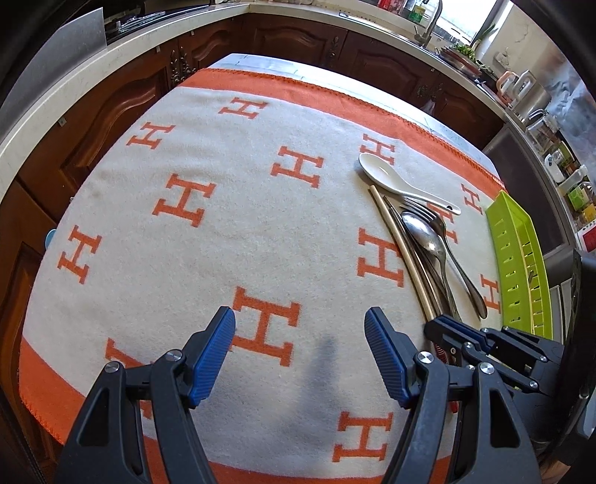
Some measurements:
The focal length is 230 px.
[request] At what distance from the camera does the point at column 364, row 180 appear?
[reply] Approximately 220 millimeters.
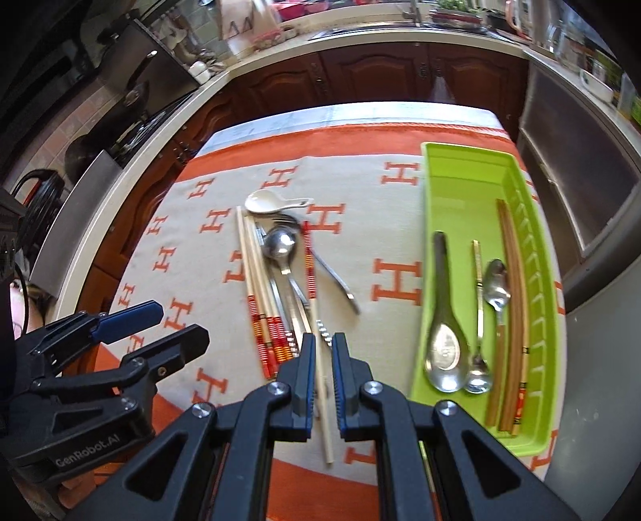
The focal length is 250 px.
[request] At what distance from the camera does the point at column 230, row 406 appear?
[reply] Approximately 73 millimeters.
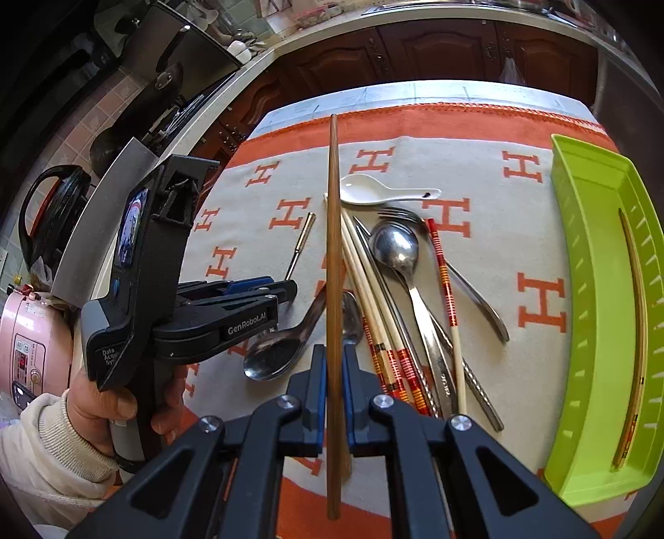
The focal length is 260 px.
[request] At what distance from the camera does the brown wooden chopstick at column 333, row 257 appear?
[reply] Approximately 131 millimeters.
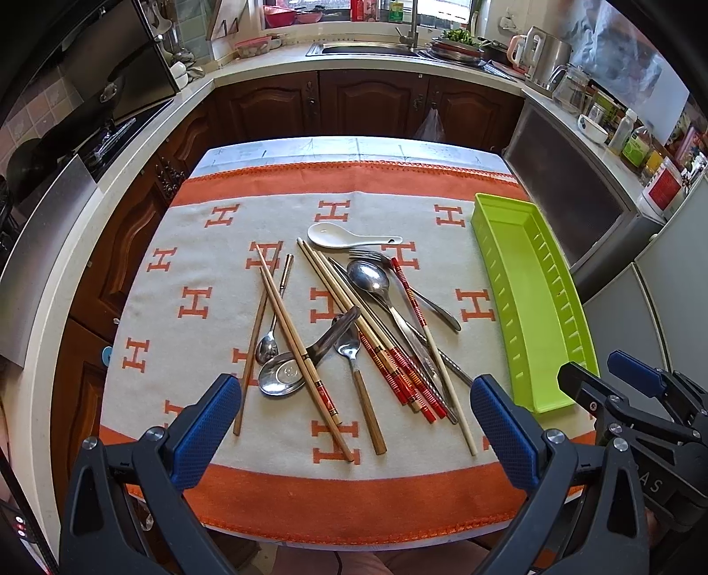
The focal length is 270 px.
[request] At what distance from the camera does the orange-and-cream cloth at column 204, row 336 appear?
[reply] Approximately 282 millimeters.
